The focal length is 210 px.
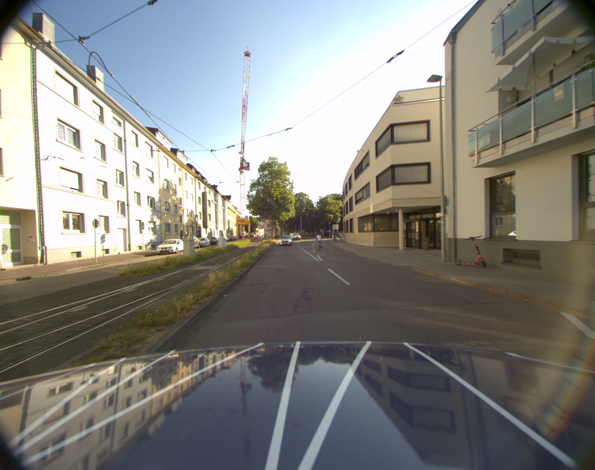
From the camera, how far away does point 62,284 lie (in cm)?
824

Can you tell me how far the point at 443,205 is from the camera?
9.73m

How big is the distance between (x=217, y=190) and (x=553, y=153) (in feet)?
202

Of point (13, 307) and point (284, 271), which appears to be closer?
point (13, 307)

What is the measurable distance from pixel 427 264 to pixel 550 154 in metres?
4.96

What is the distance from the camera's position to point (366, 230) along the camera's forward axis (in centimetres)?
2328

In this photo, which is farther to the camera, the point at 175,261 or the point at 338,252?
the point at 338,252

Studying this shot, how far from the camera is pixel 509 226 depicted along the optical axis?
298 inches

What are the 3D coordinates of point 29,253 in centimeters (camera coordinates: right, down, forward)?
(-1562, 91, 1210)

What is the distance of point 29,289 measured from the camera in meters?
7.53

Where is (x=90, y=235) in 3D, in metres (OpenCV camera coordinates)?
(-15.78, -0.12, 15.82)

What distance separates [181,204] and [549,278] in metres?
39.3

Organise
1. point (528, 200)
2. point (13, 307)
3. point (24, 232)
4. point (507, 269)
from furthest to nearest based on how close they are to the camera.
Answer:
point (24, 232), point (507, 269), point (528, 200), point (13, 307)

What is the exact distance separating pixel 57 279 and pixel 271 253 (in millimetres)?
13191

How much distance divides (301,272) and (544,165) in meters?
8.60

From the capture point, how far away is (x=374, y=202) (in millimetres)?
18821

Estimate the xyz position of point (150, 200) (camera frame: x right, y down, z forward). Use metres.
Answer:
(-17.81, -4.40, 25.18)

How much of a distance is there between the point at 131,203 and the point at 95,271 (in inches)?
478

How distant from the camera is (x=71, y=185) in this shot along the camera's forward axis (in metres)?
14.6

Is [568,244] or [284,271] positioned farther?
[284,271]

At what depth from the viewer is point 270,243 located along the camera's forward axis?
1099 inches

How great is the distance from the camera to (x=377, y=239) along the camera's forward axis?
2141 centimetres

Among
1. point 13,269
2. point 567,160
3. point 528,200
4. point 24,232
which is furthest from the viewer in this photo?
point 24,232
